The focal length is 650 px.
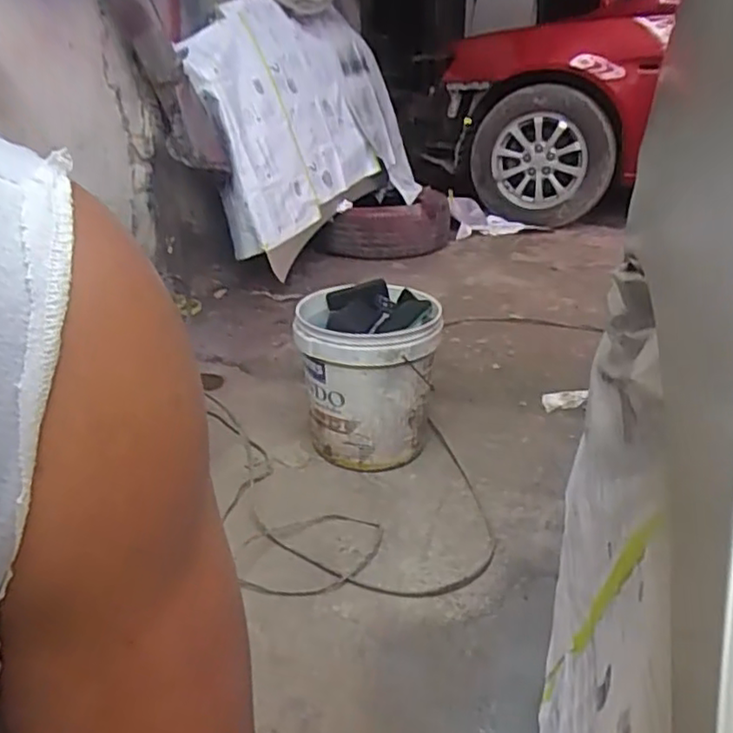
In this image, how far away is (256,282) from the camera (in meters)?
2.190

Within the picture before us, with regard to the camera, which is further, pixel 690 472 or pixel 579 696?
pixel 579 696

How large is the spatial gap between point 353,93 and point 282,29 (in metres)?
0.433

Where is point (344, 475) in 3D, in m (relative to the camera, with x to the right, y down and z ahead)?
(-0.047, 0.230, 1.374)

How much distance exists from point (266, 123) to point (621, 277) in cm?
174.0

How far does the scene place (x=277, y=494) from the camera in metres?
1.300

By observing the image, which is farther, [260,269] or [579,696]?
[260,269]

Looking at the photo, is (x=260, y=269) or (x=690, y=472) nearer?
(x=690, y=472)

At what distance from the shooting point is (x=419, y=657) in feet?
3.160

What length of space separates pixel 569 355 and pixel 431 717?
118.2 centimetres

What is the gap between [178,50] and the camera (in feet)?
6.017

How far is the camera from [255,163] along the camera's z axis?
2103 millimetres

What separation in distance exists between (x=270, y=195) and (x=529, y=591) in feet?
5.074

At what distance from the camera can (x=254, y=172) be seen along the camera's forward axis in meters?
2.106

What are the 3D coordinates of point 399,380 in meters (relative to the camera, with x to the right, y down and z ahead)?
(0.063, 0.028, 1.266)

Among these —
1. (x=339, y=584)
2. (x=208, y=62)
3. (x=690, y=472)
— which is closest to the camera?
(x=690, y=472)

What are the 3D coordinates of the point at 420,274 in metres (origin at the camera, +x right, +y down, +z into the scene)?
(0.203, -0.342, 2.431)

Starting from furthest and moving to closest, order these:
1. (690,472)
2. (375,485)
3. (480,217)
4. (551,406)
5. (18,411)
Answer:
(480,217)
(551,406)
(375,485)
(690,472)
(18,411)

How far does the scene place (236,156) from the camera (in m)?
2.047

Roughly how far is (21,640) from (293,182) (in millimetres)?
2118

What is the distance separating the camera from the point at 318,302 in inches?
56.04

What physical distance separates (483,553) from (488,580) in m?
0.068

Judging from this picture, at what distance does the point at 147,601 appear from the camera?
0.727ft
